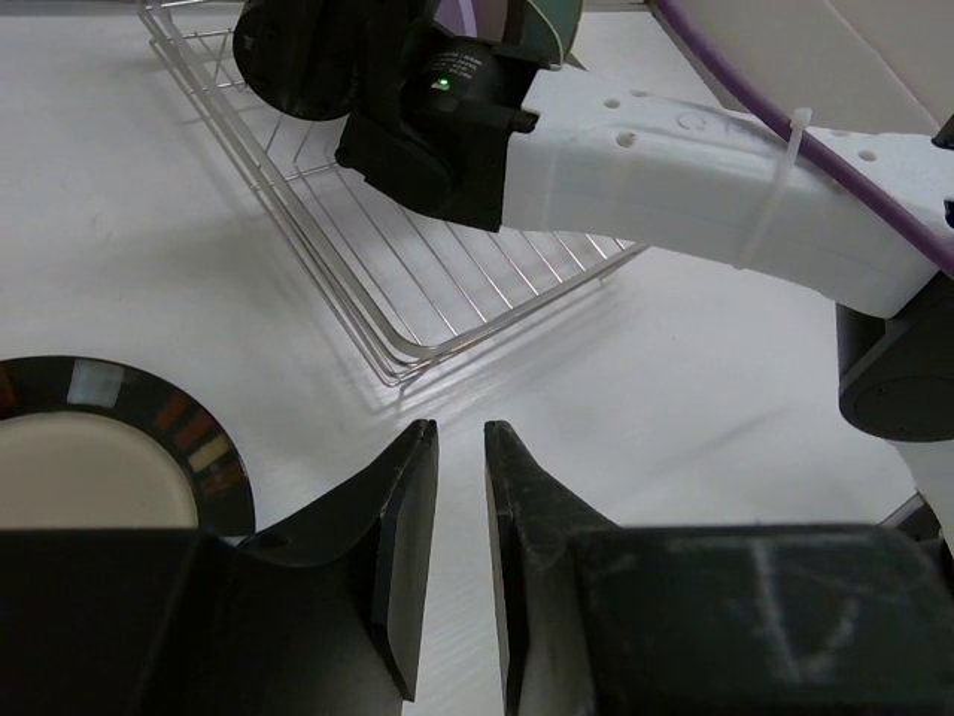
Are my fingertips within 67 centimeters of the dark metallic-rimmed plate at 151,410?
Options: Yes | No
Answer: Yes
